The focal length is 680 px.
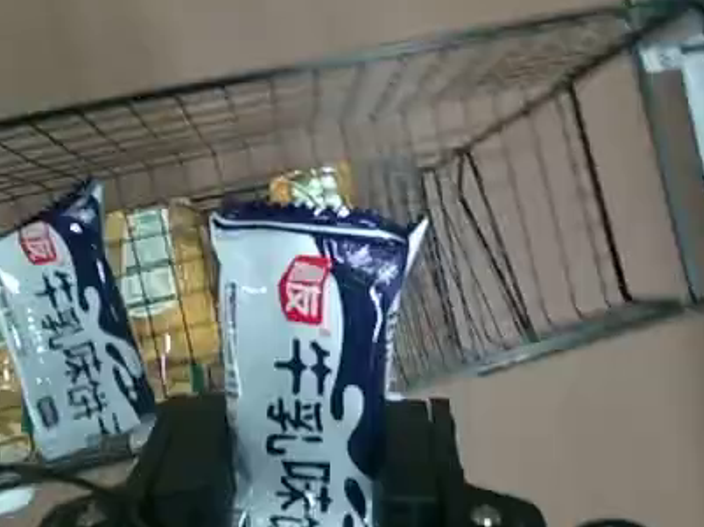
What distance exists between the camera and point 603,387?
2.126 ft

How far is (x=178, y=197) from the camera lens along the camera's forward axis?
1.959 ft

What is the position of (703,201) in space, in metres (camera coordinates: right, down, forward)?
(0.342, -0.061, 0.653)

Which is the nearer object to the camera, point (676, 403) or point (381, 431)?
point (381, 431)

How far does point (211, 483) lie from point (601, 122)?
618 millimetres

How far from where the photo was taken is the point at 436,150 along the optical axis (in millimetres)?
624

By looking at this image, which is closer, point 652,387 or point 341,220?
point 341,220

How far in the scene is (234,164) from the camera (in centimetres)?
60.1

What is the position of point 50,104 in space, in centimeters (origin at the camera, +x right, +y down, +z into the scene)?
(-26.6, -14.0, 59.0)

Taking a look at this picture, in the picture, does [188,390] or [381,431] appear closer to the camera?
[381,431]

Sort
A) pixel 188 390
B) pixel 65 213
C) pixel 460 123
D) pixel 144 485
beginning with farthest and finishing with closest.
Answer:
1. pixel 460 123
2. pixel 188 390
3. pixel 65 213
4. pixel 144 485

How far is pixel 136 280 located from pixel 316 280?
303 millimetres

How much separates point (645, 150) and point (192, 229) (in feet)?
1.470

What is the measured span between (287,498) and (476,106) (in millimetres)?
554

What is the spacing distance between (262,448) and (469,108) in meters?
0.551

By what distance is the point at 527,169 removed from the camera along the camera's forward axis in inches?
25.02

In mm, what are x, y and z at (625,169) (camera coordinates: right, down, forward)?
(263, -90, 645)

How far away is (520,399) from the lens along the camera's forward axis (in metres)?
0.641

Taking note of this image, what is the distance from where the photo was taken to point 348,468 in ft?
0.397

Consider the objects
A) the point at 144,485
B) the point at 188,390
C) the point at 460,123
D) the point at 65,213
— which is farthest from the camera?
the point at 460,123

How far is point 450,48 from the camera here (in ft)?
0.599

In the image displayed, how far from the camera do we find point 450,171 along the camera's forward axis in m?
0.627

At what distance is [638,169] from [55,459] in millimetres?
578
